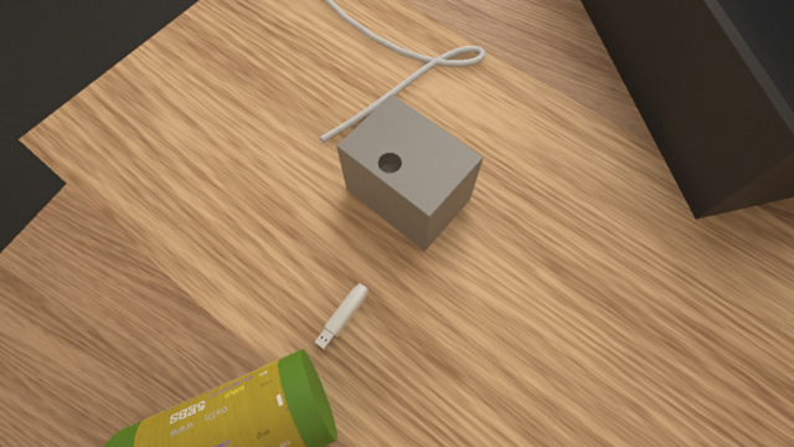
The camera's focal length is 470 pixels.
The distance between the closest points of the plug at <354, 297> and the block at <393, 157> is 5.2 centimetres.
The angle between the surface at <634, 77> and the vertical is 0°.
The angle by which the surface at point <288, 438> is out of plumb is 52°.
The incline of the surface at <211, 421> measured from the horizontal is 16°.
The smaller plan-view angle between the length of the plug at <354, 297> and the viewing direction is 36°.
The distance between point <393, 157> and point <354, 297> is 10.4 centimetres.
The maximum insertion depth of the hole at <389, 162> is 1.4 centimetres.
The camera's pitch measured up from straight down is 23°.
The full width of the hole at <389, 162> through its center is 1.6 centimetres.
